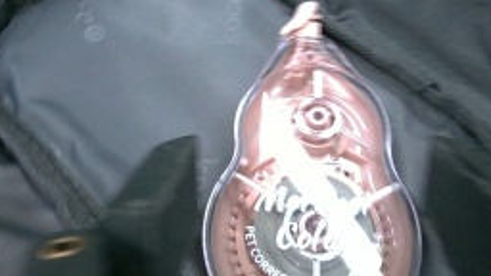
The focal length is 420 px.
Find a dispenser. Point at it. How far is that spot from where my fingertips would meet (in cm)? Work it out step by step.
Where the fingertips would meet: at (308, 161), depth ≈ 11.2 cm
Dispenser: at (305, 146), depth ≈ 8.9 cm
Ahead = object depth - fingertip depth = 8.9 - 11.2 = -2.3 cm
Right of the fingertips ≈ -0.2 cm
Down from the fingertips ≈ -0.5 cm
Straight-line distance = sqrt(ahead^2 + right^2 + down^2) = sqrt((-2.3)^2 + (-0.2)^2 + (-0.5)^2) = 2.4 cm
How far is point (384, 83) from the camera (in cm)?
12.6
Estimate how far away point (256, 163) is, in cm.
8.8
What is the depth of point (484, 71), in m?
0.116
